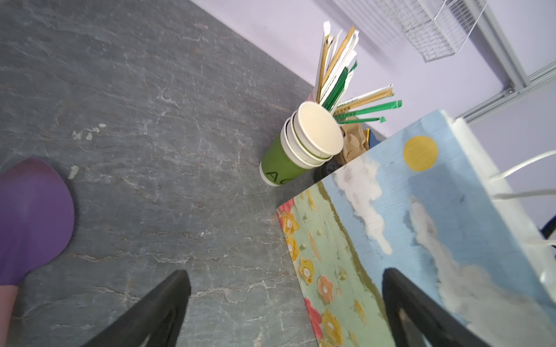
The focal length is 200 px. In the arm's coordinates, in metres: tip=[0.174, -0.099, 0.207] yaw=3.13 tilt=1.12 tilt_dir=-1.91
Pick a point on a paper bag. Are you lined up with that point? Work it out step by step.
Paper bag: at (421, 210)
Going straight down, the gripper lands at: (185, 295)
Error right in the image ≈ 0.145 m
Error up in the image ≈ 0.059 m
Image right, in the arm's axes = (cos(yaw), sin(yaw)) = (cos(3.13), sin(3.13)) = (-1.000, 0.012)
Image up, in the arm's axes = (-sin(yaw), cos(yaw)) = (-0.012, -1.000)
Move = error right * image right + error up * image up = 0.145 * (-1.000, 0.012) + 0.059 * (-0.012, -1.000) = (-0.146, -0.057) m
New position = tip + move = (0.174, -0.099) + (-0.146, -0.057) = (0.028, -0.156) m
Distance to move = sqrt((-0.146)^2 + (-0.057)^2) = 0.157 m
Lined up (within 0.02 m)? 0.157 >= 0.02, so no
